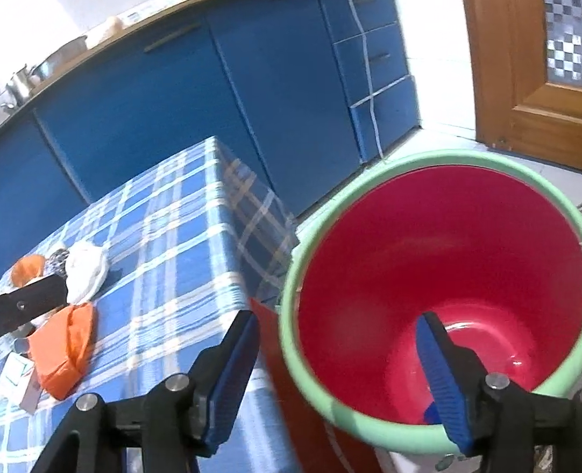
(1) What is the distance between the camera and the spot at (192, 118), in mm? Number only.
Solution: 778
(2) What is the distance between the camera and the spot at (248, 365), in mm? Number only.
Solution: 102
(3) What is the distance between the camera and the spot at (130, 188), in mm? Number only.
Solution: 473
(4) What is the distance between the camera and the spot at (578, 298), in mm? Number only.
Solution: 163
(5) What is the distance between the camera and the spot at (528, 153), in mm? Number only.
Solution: 957
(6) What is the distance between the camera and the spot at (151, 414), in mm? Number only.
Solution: 66
